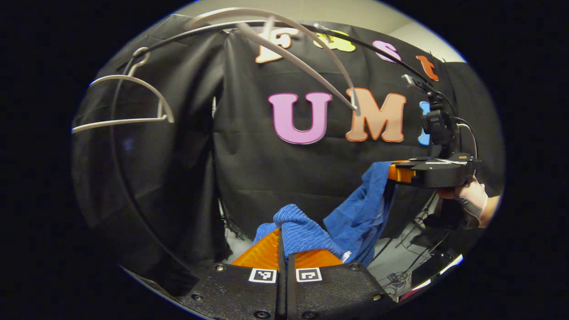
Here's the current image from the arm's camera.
For this image, determine the depth of the surface at (239, 123).
(1) 33.4 cm (2) 22.5 cm (3) 73.6 cm (4) 49.6 cm
Answer: 3
I want to know how far the surface at (304, 93) is from the camera.
(1) 32.2 cm (2) 114.4 cm (3) 60.7 cm
Answer: 3
Depth order question: does the surface at (206, 134) come after the surface at (290, 258) going away from the camera?
(1) Yes (2) No
Answer: 1
depth of the surface at (320, 148)
(1) 65.4 cm (2) 92.3 cm
Answer: 1
